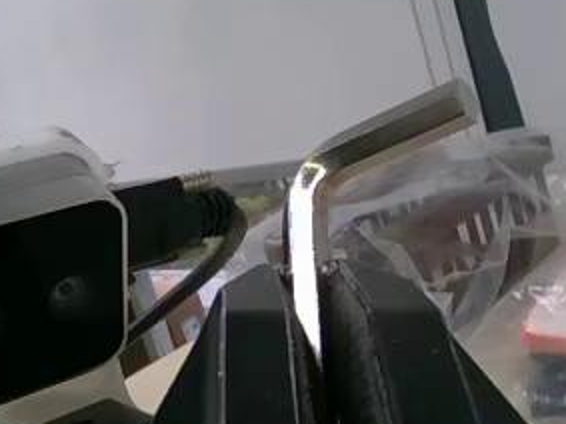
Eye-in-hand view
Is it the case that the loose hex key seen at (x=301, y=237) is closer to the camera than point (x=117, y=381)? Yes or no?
Yes

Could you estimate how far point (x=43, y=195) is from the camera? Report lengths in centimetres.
14.0 cm

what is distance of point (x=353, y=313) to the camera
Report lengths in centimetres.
8.1 cm

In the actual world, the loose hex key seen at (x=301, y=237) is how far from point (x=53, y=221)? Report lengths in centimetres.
6.3 cm

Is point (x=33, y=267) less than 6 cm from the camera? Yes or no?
No

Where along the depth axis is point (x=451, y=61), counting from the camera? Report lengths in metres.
1.053 m

